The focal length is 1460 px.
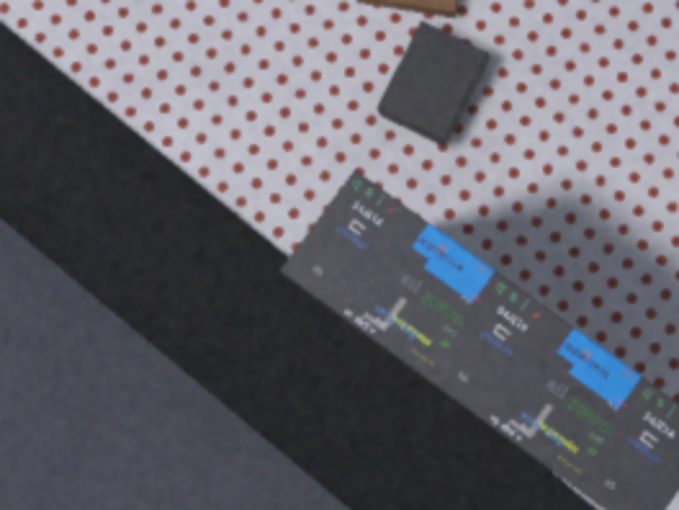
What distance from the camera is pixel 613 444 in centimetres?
60.8

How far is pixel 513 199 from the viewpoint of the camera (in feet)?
2.955

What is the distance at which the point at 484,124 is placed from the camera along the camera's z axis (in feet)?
2.974

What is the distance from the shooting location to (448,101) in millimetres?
879

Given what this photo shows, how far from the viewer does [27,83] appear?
1.920 meters

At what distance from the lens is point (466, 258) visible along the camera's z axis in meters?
0.621

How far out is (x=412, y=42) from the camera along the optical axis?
885mm
